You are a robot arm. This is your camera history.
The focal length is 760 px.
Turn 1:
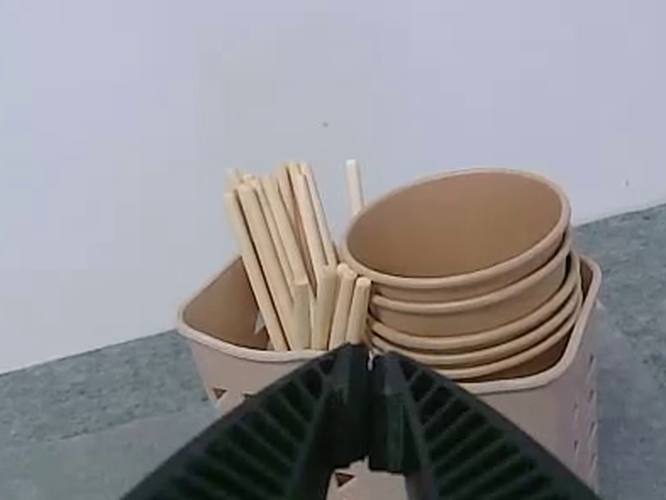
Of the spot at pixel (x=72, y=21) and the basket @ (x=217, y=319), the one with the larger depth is the spot at pixel (x=72, y=21).
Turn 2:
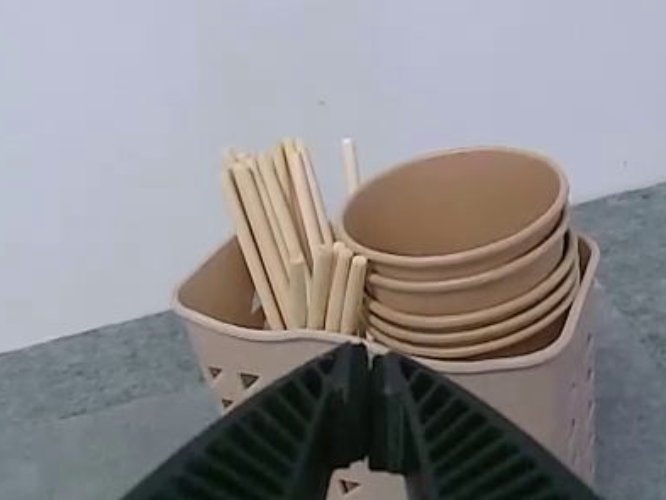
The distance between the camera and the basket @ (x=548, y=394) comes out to 9.0 inches.
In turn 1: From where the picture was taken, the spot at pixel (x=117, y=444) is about 19.0 inches away.
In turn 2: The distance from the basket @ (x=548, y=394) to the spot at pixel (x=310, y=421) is 5.4 inches.
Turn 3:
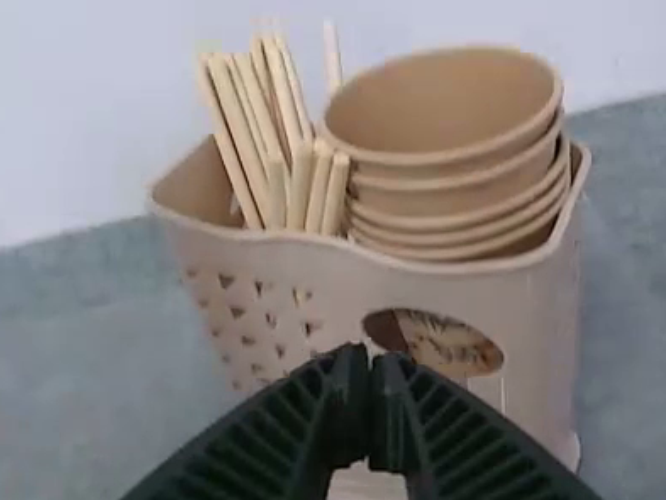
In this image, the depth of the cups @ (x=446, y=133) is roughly 10.5 inches.
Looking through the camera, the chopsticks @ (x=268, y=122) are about 11.3 inches away.
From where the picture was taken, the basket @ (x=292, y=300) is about 10.7 inches away.
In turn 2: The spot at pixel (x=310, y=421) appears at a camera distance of 4.4 inches.
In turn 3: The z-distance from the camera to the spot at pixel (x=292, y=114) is 11.4 inches.
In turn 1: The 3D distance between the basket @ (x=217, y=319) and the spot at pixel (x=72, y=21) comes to 10.3 inches.
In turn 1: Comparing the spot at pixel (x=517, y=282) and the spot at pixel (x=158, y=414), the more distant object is the spot at pixel (x=158, y=414).
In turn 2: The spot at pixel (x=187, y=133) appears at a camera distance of 20.5 inches.
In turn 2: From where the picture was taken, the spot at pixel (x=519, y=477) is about 3.8 inches away.
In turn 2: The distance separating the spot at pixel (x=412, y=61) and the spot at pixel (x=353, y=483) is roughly 12.4 inches.
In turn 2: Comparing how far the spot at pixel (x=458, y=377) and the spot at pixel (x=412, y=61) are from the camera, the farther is the spot at pixel (x=412, y=61).
